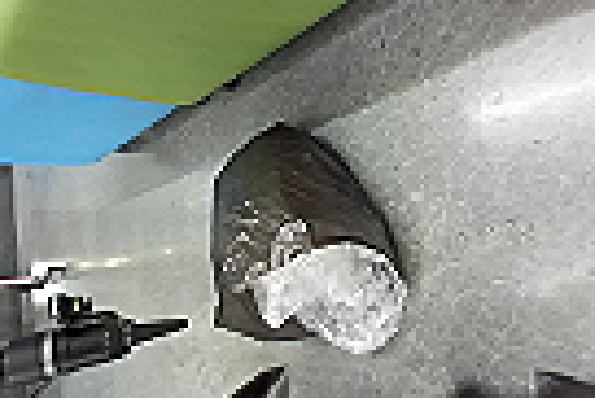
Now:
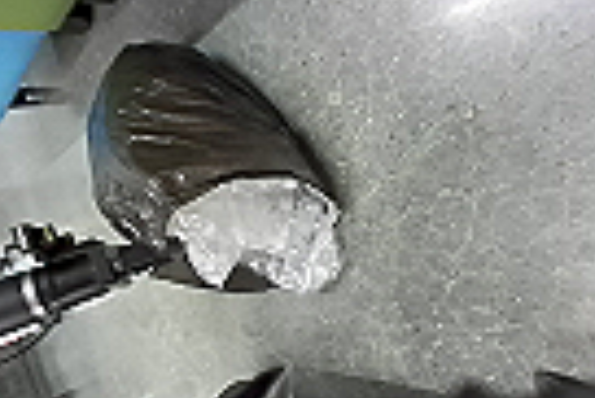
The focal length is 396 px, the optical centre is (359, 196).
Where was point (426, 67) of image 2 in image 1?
[494, 188]
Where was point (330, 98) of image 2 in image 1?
[412, 196]
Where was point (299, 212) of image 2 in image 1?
[377, 280]
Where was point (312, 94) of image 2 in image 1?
[398, 190]
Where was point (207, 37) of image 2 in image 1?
[313, 131]
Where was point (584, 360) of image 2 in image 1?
out of view
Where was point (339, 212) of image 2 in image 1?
[406, 284]
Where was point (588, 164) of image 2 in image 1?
out of view
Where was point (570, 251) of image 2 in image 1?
out of view
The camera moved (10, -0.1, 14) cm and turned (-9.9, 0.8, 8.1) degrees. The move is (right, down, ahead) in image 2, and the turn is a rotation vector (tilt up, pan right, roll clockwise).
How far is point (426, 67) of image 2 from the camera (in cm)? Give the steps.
Match in image 1: (494, 188)
Lens distortion: small
Corrected for the turn = (494, 188) rotated by (9.9, -0.8, -8.1) degrees = (483, 100)
Disparity in x = 483 − 426 = 57 px
Pixels from centre = 483 − 359 = 124 px
Depth = (focal length × move right − pixels from centre × move ahead) ÷ disparity = (396 × 10 − 124 × 14) ÷ 57 = (3960 − 1736) ÷ 57 = 2224 ÷ 57 = 39.0 cm
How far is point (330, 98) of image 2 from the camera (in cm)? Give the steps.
Match in image 1: (412, 196)
Lens distortion: small
Corrected for the turn = (412, 196) rotated by (9.9, -0.8, -8.1) degrees = (402, 120)
Disparity in x = 402 − 330 = 72 px
Pixels from centre = 402 − 359 = 43 px
Depth = (focal length × move right − pixels from centre × move ahead) ÷ disparity = (396 × 10 − 43 × 14) ÷ 72 = (3960 − 602) ÷ 72 = 3358 ÷ 72 = 46.6 cm
